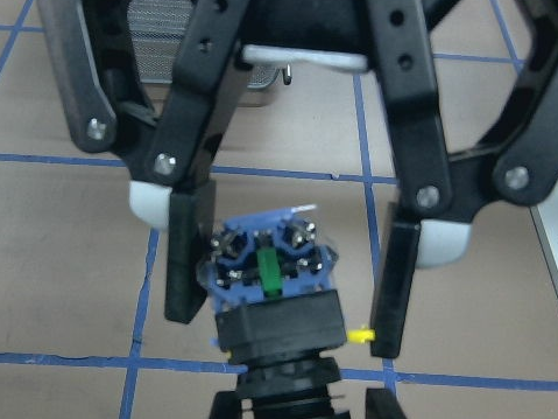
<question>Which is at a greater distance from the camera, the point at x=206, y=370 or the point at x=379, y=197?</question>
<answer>the point at x=379, y=197</answer>
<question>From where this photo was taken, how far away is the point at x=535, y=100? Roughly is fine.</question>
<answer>5 inches</answer>
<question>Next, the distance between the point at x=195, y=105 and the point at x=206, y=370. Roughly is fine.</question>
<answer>16 inches</answer>
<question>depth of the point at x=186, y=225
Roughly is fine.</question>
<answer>6 inches</answer>
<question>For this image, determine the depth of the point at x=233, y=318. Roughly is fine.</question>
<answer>5 inches</answer>
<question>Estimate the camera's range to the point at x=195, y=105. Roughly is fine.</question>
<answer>5 inches</answer>
